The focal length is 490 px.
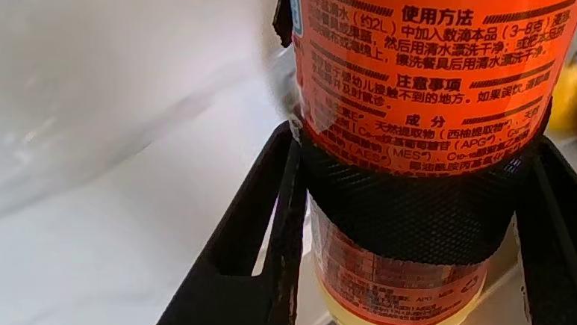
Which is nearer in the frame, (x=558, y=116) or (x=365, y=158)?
(x=365, y=158)

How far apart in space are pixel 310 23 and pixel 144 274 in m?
0.498

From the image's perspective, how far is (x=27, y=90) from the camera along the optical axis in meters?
0.393

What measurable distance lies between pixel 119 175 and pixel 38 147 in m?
0.072

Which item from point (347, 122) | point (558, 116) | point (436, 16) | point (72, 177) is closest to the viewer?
point (436, 16)

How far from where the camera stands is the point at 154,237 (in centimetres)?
52.3

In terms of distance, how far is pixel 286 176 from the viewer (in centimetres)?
11.2

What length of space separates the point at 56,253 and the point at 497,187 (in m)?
0.466

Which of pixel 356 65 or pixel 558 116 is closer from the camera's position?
pixel 356 65

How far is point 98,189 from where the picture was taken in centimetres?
46.7

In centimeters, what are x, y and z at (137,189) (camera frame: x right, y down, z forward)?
(-14.1, 2.5, 48.6)

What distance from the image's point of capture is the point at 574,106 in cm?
56.6

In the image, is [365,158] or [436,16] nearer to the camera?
[436,16]

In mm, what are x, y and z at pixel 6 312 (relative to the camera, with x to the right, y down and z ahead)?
(-257, 138, 487)

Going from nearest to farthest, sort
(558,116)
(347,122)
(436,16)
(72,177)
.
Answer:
1. (436,16)
2. (347,122)
3. (72,177)
4. (558,116)

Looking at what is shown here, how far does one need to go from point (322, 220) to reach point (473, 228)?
3.7 cm

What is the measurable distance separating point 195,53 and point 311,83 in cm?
36.1

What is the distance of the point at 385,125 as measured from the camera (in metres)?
0.090

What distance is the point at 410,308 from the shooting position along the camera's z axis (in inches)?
4.77

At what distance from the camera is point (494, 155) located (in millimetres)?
93

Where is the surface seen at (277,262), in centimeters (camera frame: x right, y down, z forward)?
(-0.2, 1.9, 9.4)

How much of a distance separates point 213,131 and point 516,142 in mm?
417

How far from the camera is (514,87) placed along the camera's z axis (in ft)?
0.271
